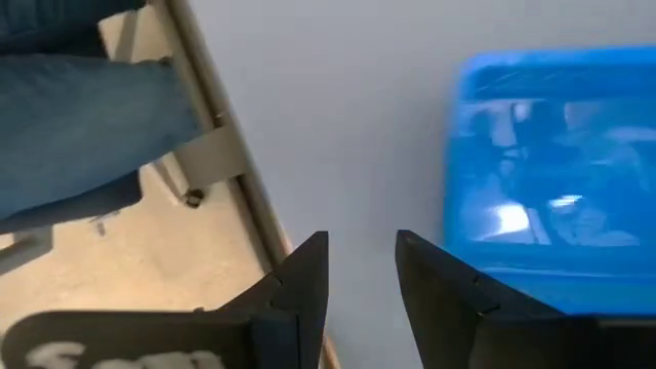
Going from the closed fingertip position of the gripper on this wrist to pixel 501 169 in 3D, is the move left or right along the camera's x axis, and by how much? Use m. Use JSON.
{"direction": "right", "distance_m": 0.066}

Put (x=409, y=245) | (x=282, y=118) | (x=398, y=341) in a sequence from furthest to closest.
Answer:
(x=398, y=341) → (x=282, y=118) → (x=409, y=245)

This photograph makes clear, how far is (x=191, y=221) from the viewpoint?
3.042 feet

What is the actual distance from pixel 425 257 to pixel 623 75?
4.71 inches

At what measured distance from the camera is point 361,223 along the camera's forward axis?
171 mm

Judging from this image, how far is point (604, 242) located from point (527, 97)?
7.4 cm

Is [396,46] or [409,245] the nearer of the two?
[409,245]

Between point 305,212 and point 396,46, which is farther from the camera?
point 305,212

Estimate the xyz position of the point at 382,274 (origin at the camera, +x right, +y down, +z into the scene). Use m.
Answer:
(0.028, 0.047, 0.177)

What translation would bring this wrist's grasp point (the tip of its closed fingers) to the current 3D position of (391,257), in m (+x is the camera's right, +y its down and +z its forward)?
(0.022, 0.019, 0.065)

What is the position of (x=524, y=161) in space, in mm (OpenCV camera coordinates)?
(85, -11, 145)

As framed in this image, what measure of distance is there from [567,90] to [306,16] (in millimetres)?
114

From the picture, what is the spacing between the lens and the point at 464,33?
0.143m

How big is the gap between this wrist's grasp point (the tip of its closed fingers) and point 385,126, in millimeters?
69

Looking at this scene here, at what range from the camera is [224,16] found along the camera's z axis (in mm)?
155

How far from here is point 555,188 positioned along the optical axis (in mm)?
145

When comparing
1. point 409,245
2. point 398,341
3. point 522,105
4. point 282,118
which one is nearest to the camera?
point 409,245

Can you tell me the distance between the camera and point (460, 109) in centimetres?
14.7

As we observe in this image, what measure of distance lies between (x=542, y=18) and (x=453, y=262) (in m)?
0.122

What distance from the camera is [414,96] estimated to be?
15.3cm

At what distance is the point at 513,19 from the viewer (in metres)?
0.140

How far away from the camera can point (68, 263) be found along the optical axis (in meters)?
1.032

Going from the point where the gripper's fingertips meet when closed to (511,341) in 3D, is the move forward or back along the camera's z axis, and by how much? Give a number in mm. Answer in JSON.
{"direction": "back", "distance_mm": 60}

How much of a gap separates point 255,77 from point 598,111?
0.149 metres

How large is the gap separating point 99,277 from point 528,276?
1.206 meters

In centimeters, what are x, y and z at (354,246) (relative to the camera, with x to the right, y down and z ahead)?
(1.3, 3.1, 17.5)

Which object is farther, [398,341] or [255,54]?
[398,341]
